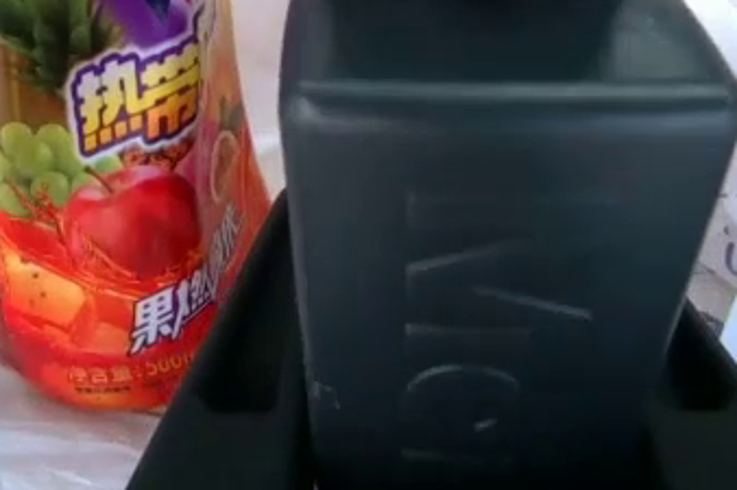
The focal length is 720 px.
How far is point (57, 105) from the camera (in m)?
0.107
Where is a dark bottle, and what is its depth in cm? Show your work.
Location: (511, 94)
Opposite edges: (286, 180), (722, 180)
Size in pixels = 722 − 286 = 436 px
Actual size ≈ 3.4 cm
Depth = focal length × actual size ÷ size in pixels = 720 × 3.4 ÷ 436 = 5.6 cm
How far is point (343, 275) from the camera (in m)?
0.062
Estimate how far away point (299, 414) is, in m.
0.081
